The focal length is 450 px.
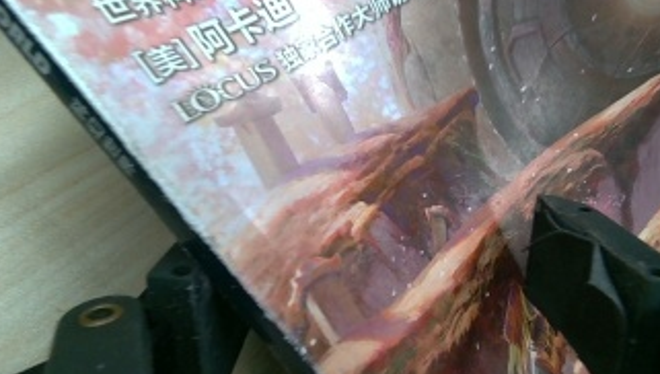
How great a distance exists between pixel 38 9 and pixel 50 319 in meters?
0.07

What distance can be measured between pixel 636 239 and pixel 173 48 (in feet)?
0.28

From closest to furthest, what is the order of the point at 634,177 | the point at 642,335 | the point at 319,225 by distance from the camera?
the point at 642,335
the point at 319,225
the point at 634,177

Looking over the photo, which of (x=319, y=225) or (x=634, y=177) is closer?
(x=319, y=225)

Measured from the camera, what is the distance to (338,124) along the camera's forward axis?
0.09m

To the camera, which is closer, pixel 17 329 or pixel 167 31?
pixel 167 31

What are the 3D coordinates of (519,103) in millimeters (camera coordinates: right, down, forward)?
(45, -20, 103)

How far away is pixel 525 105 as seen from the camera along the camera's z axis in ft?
0.34

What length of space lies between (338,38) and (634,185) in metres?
0.09

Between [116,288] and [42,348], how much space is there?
1.8 centimetres

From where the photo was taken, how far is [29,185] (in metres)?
0.12

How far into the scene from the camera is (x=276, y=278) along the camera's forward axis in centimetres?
7.8

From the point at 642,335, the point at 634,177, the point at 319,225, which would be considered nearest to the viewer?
the point at 642,335

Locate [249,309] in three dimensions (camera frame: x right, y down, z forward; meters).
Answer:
(-0.012, 0.019, 0.069)

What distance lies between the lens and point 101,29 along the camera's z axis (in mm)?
73

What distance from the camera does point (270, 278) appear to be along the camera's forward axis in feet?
0.25

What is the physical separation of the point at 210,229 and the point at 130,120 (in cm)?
2.1

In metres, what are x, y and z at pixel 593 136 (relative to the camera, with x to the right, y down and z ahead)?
(0.067, -0.013, 0.109)

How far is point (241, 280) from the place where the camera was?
0.227 ft

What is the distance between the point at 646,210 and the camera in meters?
0.11

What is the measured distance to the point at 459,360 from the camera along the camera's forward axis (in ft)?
0.30

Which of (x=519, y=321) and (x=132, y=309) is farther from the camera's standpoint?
(x=519, y=321)

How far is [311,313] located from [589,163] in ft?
0.26
